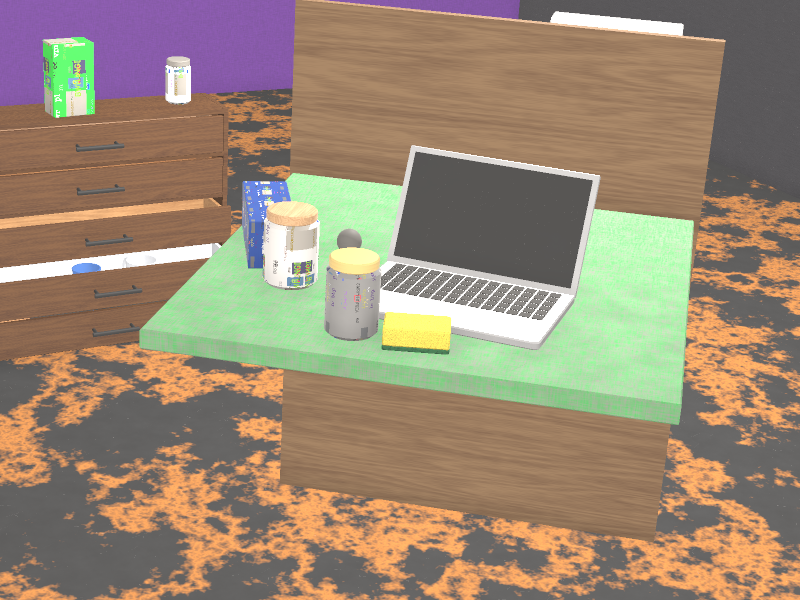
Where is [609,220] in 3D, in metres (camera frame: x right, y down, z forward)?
(0.365, -0.138, 2.561)

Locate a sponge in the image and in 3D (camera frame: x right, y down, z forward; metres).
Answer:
(416, 333), at (0.022, 0.045, 1.976)

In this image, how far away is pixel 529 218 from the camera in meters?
2.22

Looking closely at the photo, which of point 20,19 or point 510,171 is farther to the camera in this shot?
point 20,19

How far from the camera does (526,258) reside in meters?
2.21

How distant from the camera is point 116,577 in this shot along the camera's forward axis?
8.626ft

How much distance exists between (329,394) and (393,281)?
0.73 m

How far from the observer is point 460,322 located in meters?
2.06

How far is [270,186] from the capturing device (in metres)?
2.38

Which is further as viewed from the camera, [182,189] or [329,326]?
[182,189]

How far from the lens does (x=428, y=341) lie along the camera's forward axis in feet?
6.50

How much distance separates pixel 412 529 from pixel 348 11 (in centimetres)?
99.1

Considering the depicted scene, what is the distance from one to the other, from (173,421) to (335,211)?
0.89m

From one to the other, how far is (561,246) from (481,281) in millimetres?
131

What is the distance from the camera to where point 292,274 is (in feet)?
7.07

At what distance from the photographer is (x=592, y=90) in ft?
8.41

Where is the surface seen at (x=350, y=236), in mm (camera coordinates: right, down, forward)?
(-78, -100, 2305)

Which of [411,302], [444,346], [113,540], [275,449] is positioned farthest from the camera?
[275,449]
